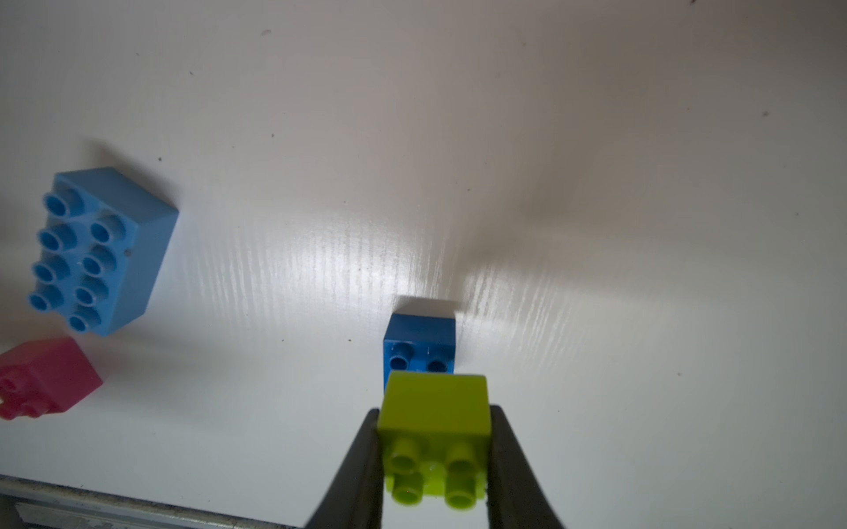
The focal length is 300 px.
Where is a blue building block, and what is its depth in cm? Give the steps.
Pixel: (419, 344)
Edges: (384, 350), (455, 350)
Size in the image = 455 - 384 = 71 px
Physical size ≈ 3.2 cm
Distance from the camera = focal length × physical size / size in the image = 300 × 3.2 / 71 = 13.5 cm
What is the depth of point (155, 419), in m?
0.18
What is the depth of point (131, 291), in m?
0.14
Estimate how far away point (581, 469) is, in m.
0.18
